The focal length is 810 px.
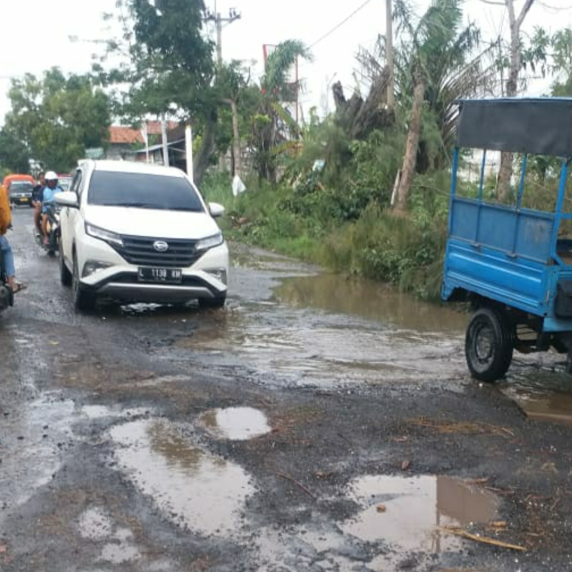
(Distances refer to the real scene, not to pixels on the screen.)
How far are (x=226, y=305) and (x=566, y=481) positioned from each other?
6496mm

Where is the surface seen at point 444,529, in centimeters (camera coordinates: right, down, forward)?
(81, 123, 413)

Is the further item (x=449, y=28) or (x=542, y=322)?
(x=449, y=28)

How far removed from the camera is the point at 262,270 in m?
15.0

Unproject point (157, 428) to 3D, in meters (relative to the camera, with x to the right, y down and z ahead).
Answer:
(-0.87, 0.97, 5.58)

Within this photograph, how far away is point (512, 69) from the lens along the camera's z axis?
13.2 m

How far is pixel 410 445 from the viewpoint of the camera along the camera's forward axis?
5.31m

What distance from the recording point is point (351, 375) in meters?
7.15

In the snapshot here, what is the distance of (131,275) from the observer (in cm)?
933

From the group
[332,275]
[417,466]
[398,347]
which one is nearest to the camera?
[417,466]

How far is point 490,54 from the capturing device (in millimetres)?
16621

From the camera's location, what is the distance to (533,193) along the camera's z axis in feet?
36.3

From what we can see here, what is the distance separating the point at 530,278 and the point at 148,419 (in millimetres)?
2987

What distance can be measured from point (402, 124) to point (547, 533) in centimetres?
1470

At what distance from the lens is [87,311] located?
385 inches

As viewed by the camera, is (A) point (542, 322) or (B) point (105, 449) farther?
(A) point (542, 322)

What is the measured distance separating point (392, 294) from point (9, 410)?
7.29 m

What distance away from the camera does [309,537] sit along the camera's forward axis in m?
3.98

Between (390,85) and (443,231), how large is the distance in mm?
7390

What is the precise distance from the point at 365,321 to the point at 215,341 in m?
2.31

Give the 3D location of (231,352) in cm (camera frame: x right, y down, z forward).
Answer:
(-53, 65, 791)

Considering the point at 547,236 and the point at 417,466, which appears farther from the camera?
the point at 547,236

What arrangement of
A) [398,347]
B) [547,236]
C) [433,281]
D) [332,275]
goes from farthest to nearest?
[332,275], [433,281], [398,347], [547,236]
